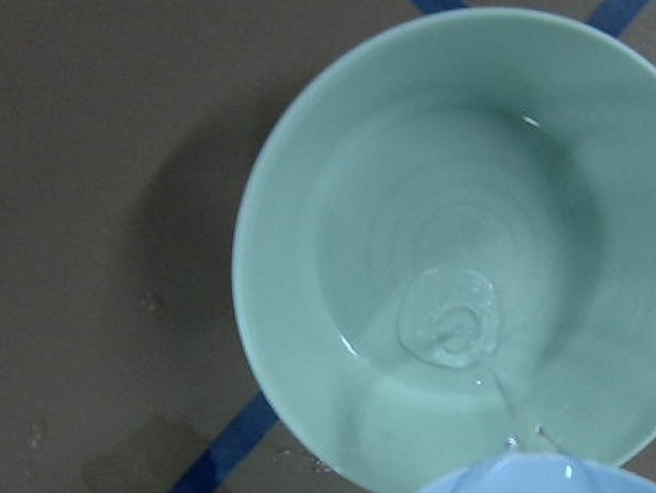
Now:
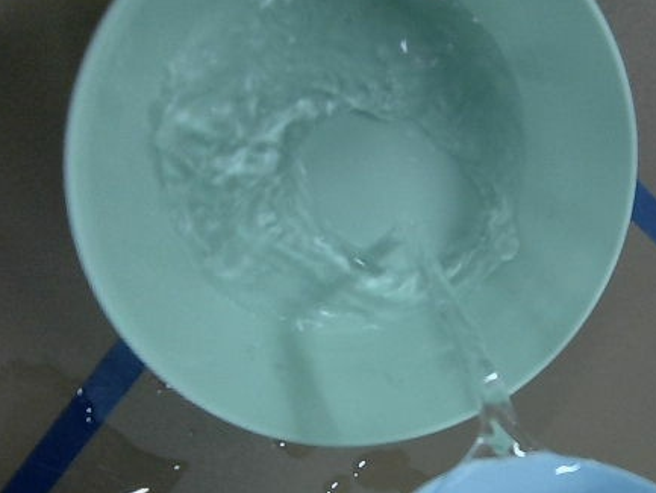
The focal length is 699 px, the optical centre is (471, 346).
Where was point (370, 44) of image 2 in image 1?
[490, 155]
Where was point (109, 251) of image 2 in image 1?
[257, 309]
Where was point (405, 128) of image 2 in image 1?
[515, 228]
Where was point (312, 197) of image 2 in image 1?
[429, 286]
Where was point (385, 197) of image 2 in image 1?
[494, 289]
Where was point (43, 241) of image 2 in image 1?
[197, 312]
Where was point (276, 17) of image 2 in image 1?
[412, 130]
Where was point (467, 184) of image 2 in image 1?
[570, 280]
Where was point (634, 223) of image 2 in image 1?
out of view
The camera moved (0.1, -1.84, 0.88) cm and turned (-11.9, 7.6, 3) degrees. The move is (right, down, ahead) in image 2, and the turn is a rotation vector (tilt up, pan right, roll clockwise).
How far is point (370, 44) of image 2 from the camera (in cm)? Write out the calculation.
In image 1: (490, 155)
Lens distortion: small
Without the rotation = (490, 155) rotated by (11.9, -7.6, -3) degrees = (379, -13)
Disparity in y = -13 - 44 = -57 px
Pixels from centre = -13 - 346 = -359 px
Depth = (focal length · move down - pixels from centre · move ahead) / disparity = (699 · (-1.84) - (-359) · 0.88) / (-57) = (-1286.16 - (-315.92)) / (-57) = -970.24 / (-57) = 17.0 cm
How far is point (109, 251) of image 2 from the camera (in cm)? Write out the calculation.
In image 1: (257, 309)
Lens distortion: small
Without the rotation = (257, 309) rotated by (11.9, -7.6, -3) degrees = (135, 168)
Disparity in y = 168 - 251 = -83 px
Pixels from centre = 168 - 346 = -178 px
Depth = (focal length · move down - pixels from centre · move ahead) / disparity = (699 · (-1.84) - (-178) · 0.88) / (-83) = (-1286.16 - (-156.64)) / (-83) = -1129.52 / (-83) = 13.6 cm
